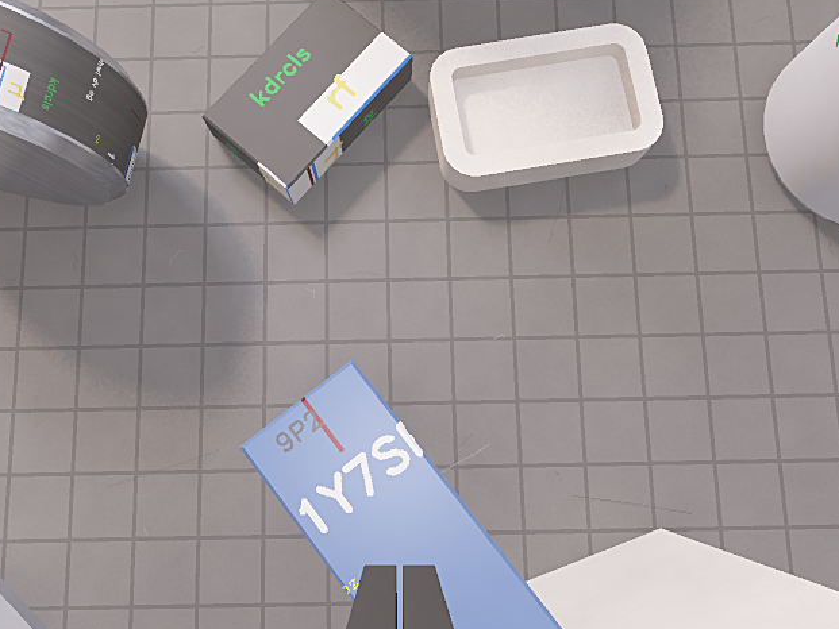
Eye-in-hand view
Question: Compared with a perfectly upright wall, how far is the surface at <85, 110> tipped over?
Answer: 24 degrees

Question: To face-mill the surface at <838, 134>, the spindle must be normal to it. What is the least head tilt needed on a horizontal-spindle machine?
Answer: 0 degrees

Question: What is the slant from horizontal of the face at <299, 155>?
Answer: 0 degrees

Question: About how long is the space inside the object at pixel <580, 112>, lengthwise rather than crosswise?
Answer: 0.06 m

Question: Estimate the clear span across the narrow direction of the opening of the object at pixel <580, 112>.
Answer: 0.03 m

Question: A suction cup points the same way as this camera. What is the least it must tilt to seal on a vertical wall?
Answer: 80 degrees

